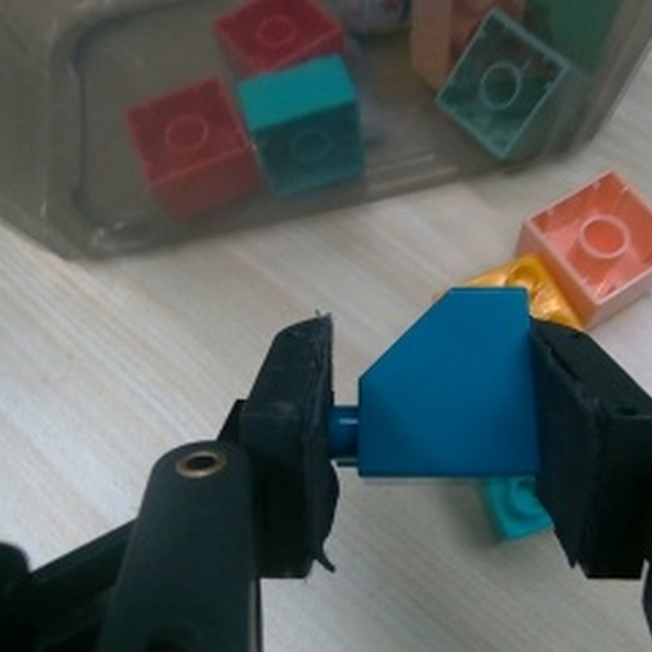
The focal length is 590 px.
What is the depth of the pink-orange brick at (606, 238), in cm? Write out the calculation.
Physical size ≈ 3.4 cm
Edge pixels: (557, 284), (644, 203)
Apparent size = √((644 − 557)² + (284 − 203)²) = 119 px
Distance = focal length × physical size / apparent size = 590 × 3.4 / 119 = 16.9 cm
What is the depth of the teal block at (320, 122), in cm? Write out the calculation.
Physical size ≈ 2.6 cm
Edge pixels: (257, 141), (356, 112)
Apparent size = √((356 − 257)² + (141 − 112)²) = 103 px
Distance = focal length × physical size / apparent size = 590 × 2.6 / 103 = 14.9 cm
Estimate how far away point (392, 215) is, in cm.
19.3
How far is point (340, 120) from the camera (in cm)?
15.3
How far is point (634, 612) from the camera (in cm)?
14.4
